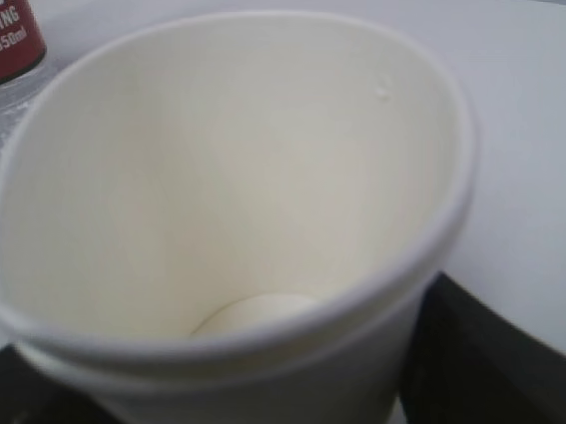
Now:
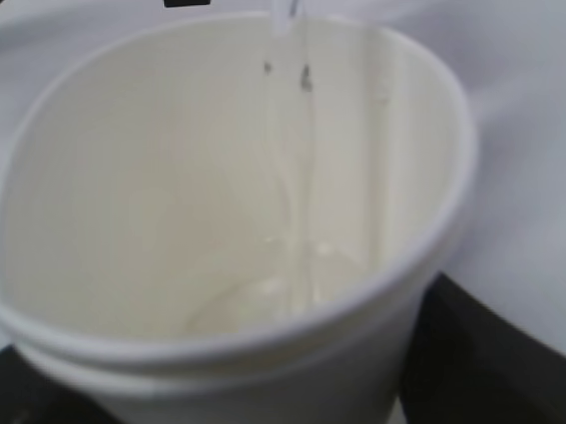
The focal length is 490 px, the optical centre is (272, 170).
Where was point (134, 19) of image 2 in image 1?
out of view
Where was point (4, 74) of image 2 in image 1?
out of view
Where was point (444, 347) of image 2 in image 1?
on the gripper
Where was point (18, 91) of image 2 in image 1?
out of view
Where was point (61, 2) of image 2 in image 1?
out of view
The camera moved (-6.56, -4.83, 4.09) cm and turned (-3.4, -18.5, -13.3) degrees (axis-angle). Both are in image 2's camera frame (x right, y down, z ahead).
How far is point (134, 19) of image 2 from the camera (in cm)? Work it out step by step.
Same point in image 1: out of view, so can't triangulate
Depth: about 38.8 cm
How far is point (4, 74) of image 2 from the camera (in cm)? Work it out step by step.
Same point in image 1: out of view, so can't triangulate
Depth: about 33.7 cm
